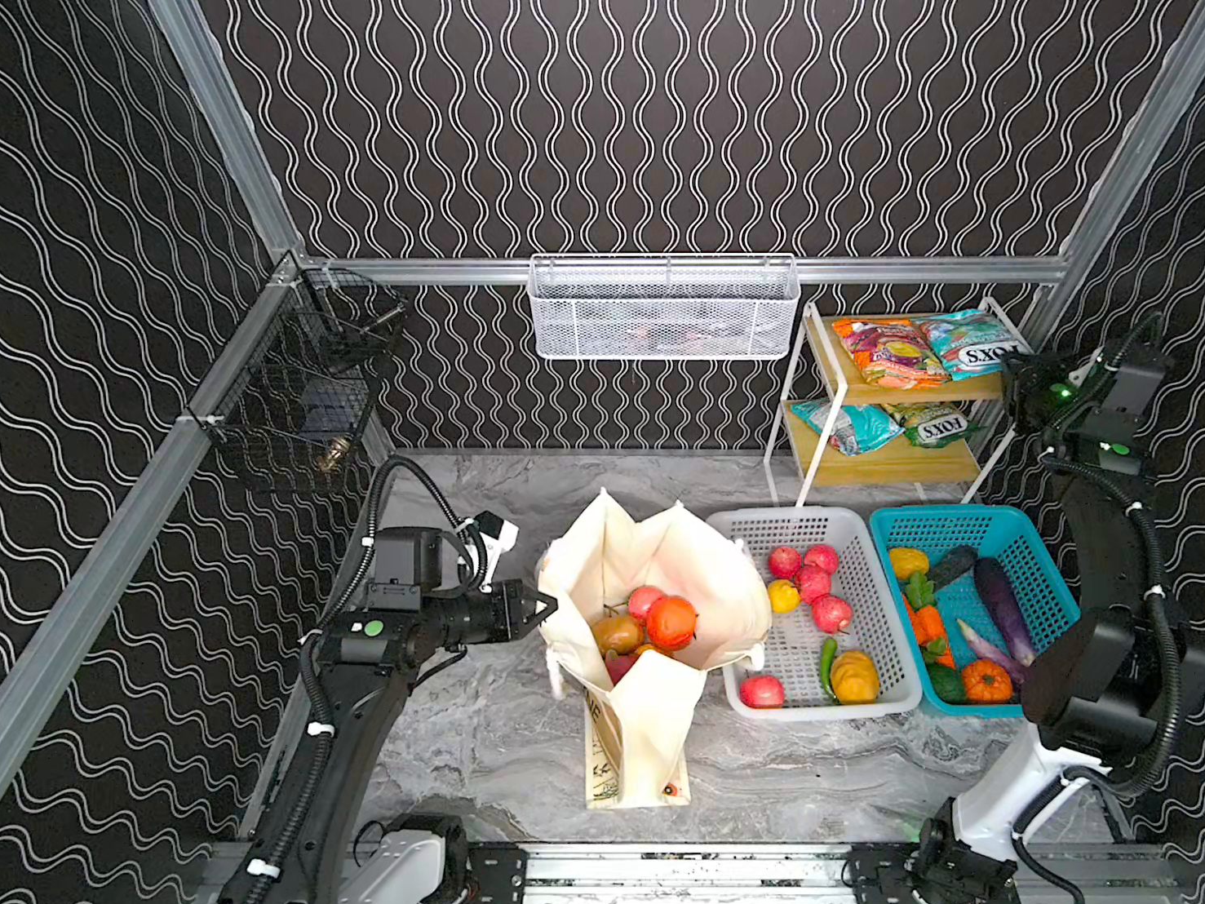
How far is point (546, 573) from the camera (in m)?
0.759
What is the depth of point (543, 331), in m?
0.901
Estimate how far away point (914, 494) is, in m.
1.163
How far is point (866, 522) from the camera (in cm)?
99.2
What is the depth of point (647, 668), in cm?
64.4
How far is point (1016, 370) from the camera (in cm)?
72.3
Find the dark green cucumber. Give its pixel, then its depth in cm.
(949, 566), 102.1 cm
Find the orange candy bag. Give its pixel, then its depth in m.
(893, 353), 0.832 m
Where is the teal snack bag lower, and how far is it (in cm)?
(849, 430), 101.0 cm
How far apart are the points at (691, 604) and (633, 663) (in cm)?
27.1
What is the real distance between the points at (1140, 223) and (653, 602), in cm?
85.3
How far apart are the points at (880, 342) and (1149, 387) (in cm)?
32.0
